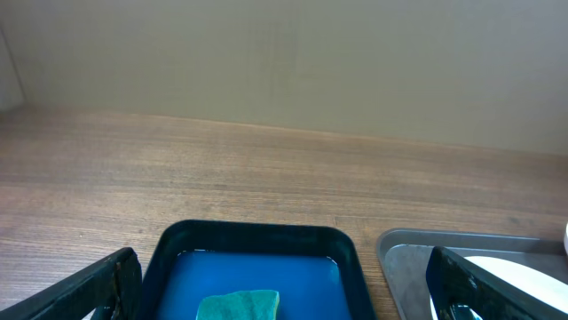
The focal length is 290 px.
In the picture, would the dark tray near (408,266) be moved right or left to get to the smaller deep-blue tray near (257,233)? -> left
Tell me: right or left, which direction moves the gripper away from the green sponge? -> right
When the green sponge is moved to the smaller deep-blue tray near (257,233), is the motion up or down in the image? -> up
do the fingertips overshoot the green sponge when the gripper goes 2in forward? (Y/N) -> N
